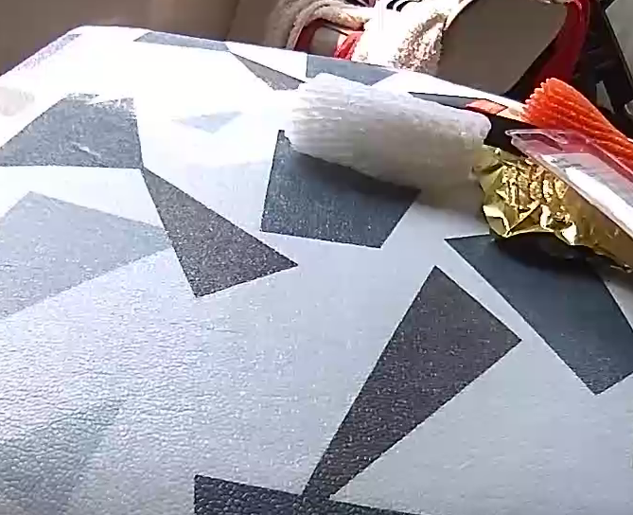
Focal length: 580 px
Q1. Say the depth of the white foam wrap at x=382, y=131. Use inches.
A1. 14.0 in.

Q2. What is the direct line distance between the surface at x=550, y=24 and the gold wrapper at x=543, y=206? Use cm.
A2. 87.1 cm.

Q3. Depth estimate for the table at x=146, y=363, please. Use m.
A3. 0.215 m.

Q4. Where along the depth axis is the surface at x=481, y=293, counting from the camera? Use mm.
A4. 288 mm.

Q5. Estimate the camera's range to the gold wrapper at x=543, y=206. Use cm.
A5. 34.6 cm.

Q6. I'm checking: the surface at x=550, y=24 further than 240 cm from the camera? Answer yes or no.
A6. No.

